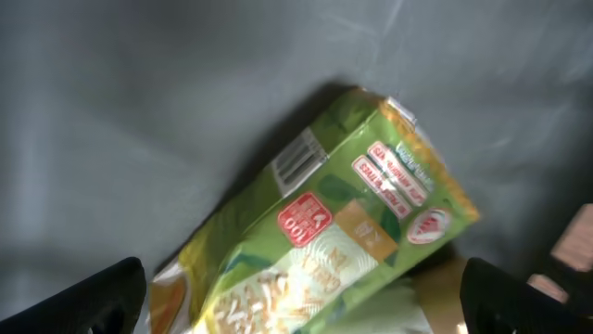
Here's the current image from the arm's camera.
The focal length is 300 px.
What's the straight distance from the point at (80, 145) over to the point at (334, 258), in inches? 4.4 inches
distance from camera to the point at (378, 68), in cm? 11.7 centimetres
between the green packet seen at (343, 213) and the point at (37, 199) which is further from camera the point at (37, 199)
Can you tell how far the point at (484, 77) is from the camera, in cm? 11.9 centimetres
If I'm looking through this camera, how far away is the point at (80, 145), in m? 0.122 metres
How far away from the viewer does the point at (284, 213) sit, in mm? 93 millimetres
